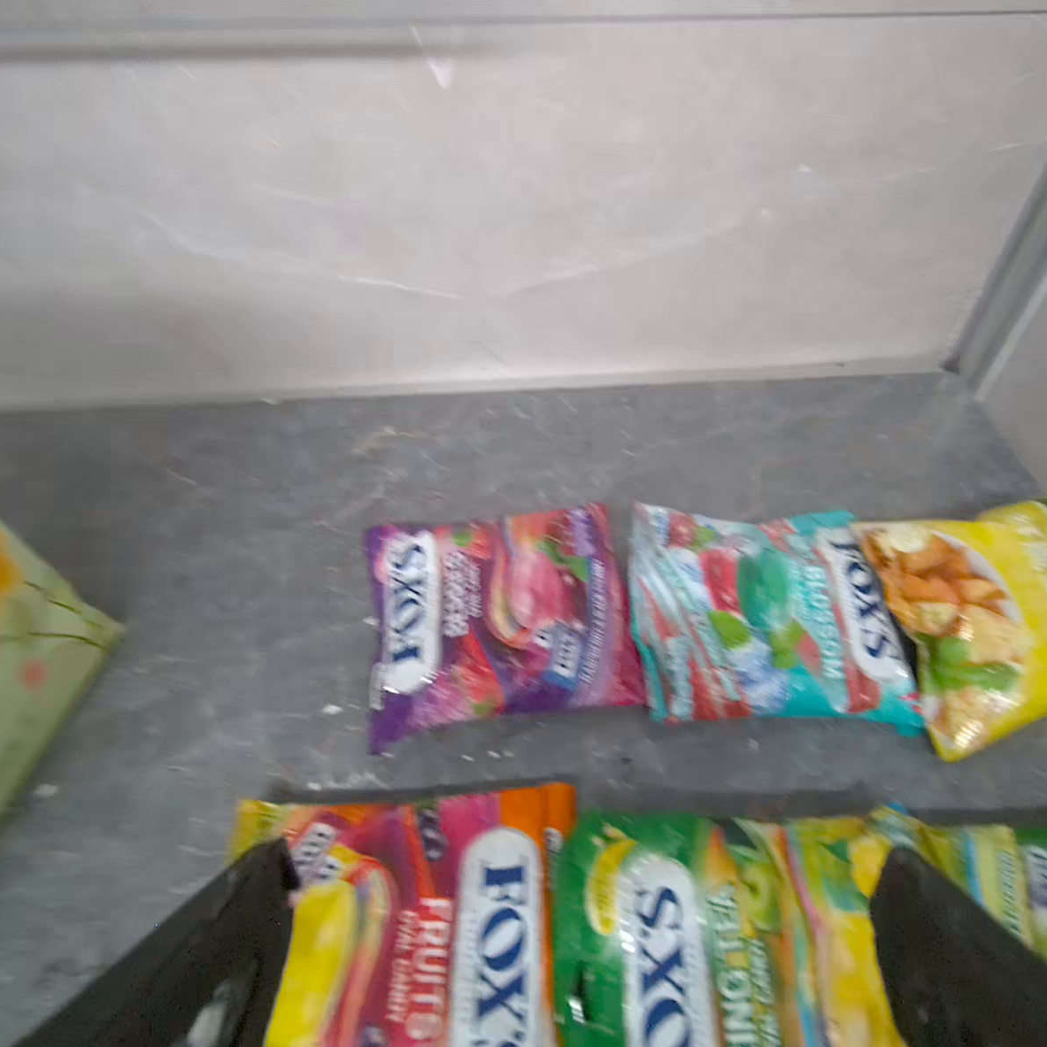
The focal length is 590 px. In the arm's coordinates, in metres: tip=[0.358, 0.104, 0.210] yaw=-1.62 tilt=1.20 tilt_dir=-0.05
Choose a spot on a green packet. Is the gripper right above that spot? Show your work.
Green packet: at (689, 929)
Going straight down, the gripper lands at: (576, 1008)
Gap right in the picture ≈ 0.046 m
Gap up in the picture ≈ 0.022 m
Picture right, in the arm's axes = (cos(yaw), sin(yaw)) = (cos(-1.62), sin(-1.62)) = (-0.049, -0.999)
Picture up, in the arm's axes = (-sin(yaw), cos(yaw)) = (0.999, -0.049)
Move = gap right * picture right + gap up * picture up = 0.046 * (-0.049, -0.999) + 0.022 * (0.999, -0.049) = (0.020, -0.047) m
Goal = tip + move = (0.358, 0.104) + (0.020, -0.047) = (0.378, 0.057) m
Distance to move = sqrt(0.020^2 + (-0.047)^2) = 0.051 m
Lined up (within 0.02 m)? 0.051 >= 0.02, so no
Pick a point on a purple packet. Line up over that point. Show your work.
Purple packet: at (497, 627)
Going straight down, the gripper lands at: (576, 1008)
Gap right in the picture ≈ -0.042 m
Gap up in the picture ≈ 0.151 m
Picture right, in the arm's axes = (cos(yaw), sin(yaw)) = (cos(-1.62), sin(-1.62)) = (-0.049, -0.999)
Picture up, in the arm's axes = (-sin(yaw), cos(yaw)) = (0.999, -0.049)
Move = gap right * picture right + gap up * picture up = -0.042 * (-0.049, -0.999) + 0.151 * (0.999, -0.049) = (0.153, 0.035) m
Goal = tip + move = (0.358, 0.104) + (0.153, 0.035) = (0.511, 0.139) m
Distance to move = sqrt(0.153^2 + 0.035^2) = 0.157 m
Lined up before moving (within 0.02 m)? 0.157 >= 0.02, so no
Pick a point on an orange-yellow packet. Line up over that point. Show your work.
Orange-yellow packet: at (412, 918)
Going straight down, the gripper lands at: (576, 1008)
Gap right in the picture ≈ -0.066 m
Gap up in the picture ≈ 0.028 m
Picture right, in the arm's axes = (cos(yaw), sin(yaw)) = (cos(-1.62), sin(-1.62)) = (-0.049, -0.999)
Picture up, in the arm's axes = (-sin(yaw), cos(yaw)) = (0.999, -0.049)
Move = gap right * picture right + gap up * picture up = -0.066 * (-0.049, -0.999) + 0.028 * (0.999, -0.049) = (0.031, 0.065) m
Goal = tip + move = (0.358, 0.104) + (0.031, 0.065) = (0.389, 0.169) m
Distance to move = sqrt(0.031^2 + 0.065^2) = 0.072 m
Lined up before moving (within 0.02 m)? 0.072 >= 0.02, so no
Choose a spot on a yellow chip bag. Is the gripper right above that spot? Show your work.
Yellow chip bag: at (1012, 615)
Going straight down, the gripper lands at: (576, 1008)
Gap right in the picture ≈ 0.226 m
Gap up in the picture ≈ 0.147 m
Picture right, in the arm's axes = (cos(yaw), sin(yaw)) = (cos(-1.62), sin(-1.62)) = (-0.049, -0.999)
Picture up, in the arm's axes = (-sin(yaw), cos(yaw)) = (0.999, -0.049)
Move = gap right * picture right + gap up * picture up = 0.226 * (-0.049, -0.999) + 0.147 * (0.999, -0.049) = (0.136, -0.233) m
Goal = tip + move = (0.358, 0.104) + (0.136, -0.233) = (0.494, -0.129) m
Distance to move = sqrt(0.136^2 + (-0.233)^2) = 0.270 m
Lined up (within 0.02 m)? 0.270 >= 0.02, so no
